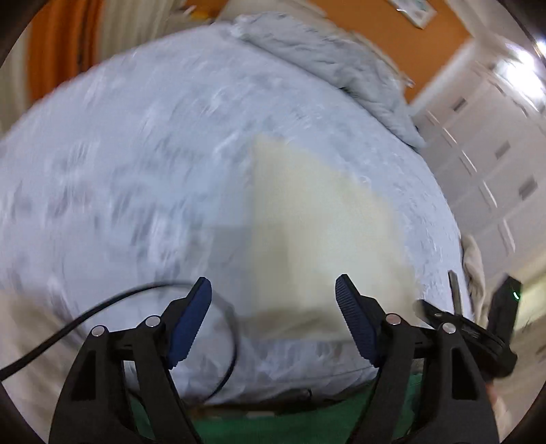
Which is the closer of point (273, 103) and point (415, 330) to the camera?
point (415, 330)

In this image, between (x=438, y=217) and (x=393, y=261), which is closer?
(x=393, y=261)

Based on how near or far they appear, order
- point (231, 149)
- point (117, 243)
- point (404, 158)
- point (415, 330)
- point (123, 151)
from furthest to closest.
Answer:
point (404, 158)
point (231, 149)
point (123, 151)
point (117, 243)
point (415, 330)

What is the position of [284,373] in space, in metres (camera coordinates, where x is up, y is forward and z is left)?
(-0.158, 0.178, -0.012)

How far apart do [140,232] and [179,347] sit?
0.157 m

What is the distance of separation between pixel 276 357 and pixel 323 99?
2.657 feet

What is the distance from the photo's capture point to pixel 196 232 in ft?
0.698

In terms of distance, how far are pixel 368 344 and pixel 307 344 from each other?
0.158 m

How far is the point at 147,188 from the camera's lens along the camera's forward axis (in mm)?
207

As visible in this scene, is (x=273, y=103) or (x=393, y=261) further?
(x=273, y=103)

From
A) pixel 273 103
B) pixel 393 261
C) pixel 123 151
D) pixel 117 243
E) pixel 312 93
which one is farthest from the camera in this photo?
pixel 312 93

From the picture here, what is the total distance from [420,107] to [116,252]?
3028 mm

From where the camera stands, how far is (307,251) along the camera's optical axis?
0.876 feet

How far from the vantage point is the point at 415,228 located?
48.9cm

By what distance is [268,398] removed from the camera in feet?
0.567

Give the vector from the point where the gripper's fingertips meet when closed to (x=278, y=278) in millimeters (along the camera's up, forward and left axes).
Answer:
(-28, 100, -6)

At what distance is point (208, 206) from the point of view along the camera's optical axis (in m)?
0.235

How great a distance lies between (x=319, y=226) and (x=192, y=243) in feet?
0.576

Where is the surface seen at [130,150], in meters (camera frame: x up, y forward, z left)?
(0.094, 0.215, 0.185)

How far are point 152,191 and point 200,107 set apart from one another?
205mm

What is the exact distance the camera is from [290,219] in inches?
10.96

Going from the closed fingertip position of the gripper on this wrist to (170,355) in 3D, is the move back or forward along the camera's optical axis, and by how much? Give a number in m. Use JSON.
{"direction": "back", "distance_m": 0.074}

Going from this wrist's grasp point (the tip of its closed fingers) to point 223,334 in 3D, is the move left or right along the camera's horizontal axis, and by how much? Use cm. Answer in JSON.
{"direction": "left", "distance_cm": 4.7}

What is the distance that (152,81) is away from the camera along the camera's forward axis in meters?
0.304

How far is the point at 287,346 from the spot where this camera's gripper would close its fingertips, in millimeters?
115

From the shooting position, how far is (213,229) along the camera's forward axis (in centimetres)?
22.5

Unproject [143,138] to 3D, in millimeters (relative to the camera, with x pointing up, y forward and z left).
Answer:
(117, 234, 179)
